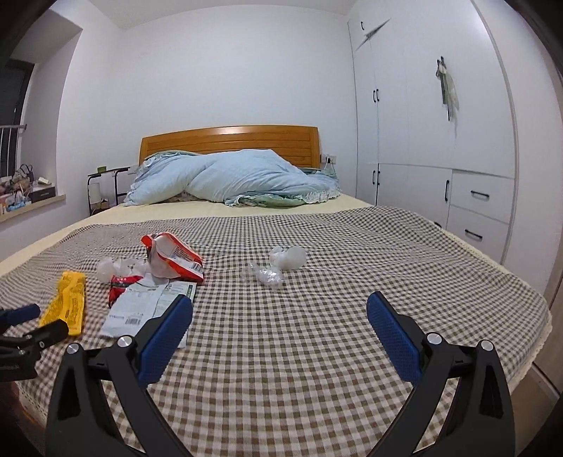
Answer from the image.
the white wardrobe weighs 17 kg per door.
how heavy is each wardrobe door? 17 kg each
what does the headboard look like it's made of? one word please wood
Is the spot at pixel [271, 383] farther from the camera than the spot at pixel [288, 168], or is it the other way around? spot at pixel [288, 168]
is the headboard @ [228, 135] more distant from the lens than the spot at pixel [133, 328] yep
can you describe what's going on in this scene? it's a bedroom with white walls, seen from the foot of a bed with a checkered cover and some rumpled light blue bedding near the headboard. a few packets, crumpled plastic and a printed sheet are lying on the bed, and there's a tall white wardrobe on the right. black gripper fingers with blue pads reach in from the bottom of the view.
